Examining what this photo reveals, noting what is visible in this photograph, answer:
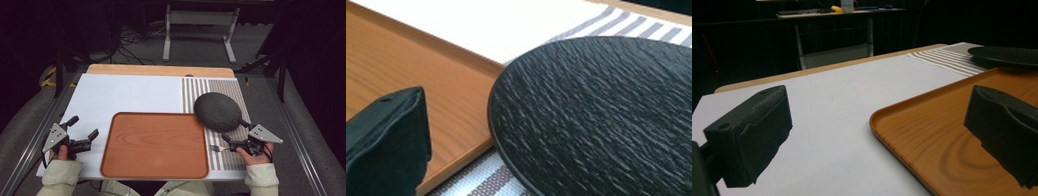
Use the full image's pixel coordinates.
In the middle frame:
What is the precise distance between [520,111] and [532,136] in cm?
2.2

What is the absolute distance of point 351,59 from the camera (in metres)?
0.316

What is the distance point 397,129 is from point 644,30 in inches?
13.76

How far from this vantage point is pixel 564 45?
0.271 metres

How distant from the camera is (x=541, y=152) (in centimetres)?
17.6

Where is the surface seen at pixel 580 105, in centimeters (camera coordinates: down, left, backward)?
(0.5, -4.2, -22.1)

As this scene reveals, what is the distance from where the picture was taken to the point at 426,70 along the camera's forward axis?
29.2cm

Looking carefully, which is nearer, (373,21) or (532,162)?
(532,162)

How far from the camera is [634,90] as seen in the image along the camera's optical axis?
0.779ft

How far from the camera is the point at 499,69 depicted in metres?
0.274

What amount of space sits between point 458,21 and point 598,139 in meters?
0.268

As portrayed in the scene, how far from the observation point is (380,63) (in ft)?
1.007

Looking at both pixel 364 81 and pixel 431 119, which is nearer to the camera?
pixel 431 119

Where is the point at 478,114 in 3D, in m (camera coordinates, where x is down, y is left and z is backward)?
(0.011, 0.028, -0.237)

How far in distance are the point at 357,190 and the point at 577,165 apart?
124 millimetres

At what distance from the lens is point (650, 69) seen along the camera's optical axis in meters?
0.257

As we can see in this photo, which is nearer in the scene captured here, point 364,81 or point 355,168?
point 355,168

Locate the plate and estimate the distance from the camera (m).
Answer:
[631, 116], 0.215 m
